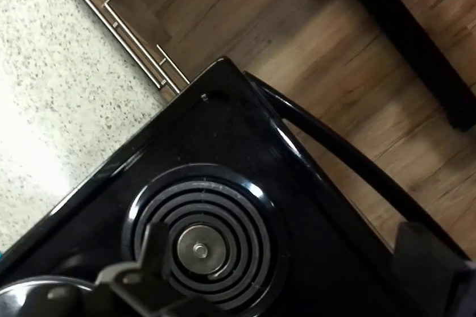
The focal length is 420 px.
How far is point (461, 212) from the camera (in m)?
1.221
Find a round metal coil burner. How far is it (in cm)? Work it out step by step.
Position in the image: (225, 260)
Edges: (143, 189), (282, 281)
Apparent span = √((282 − 143)² + (281 − 189)²) = 167 px
Physical span ≈ 18.2 cm
Distance = focal length × physical span / apparent span = 420 × 18.2 / 167 = 45.8 cm
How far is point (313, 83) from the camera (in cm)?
123.5
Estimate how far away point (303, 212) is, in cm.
43.3
